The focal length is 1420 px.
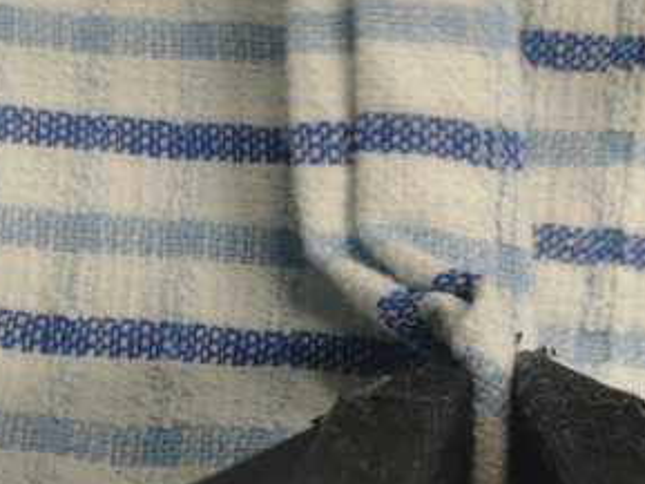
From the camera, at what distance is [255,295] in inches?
7.15

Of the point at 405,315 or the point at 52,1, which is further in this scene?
the point at 52,1

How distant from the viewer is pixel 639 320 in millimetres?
174

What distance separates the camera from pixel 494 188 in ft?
0.531

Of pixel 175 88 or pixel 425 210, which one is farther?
pixel 175 88

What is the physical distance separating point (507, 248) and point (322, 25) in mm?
36

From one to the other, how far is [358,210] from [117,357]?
0.039 m

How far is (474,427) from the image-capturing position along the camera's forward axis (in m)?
0.143

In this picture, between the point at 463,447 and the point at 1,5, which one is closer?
the point at 463,447

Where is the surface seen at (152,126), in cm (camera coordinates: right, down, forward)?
(-2.2, -1.5, 18.9)

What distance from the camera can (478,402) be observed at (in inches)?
5.70

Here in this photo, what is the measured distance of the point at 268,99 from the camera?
0.620ft

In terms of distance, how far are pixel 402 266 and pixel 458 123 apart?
1.8 cm

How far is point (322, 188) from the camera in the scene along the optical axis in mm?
167

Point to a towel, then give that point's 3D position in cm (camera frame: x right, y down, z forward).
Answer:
[420,101], at (1.1, -1.6, 16.4)

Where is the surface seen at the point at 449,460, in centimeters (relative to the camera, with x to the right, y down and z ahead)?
(1.1, 1.9, 12.3)

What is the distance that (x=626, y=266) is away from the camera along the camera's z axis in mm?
175
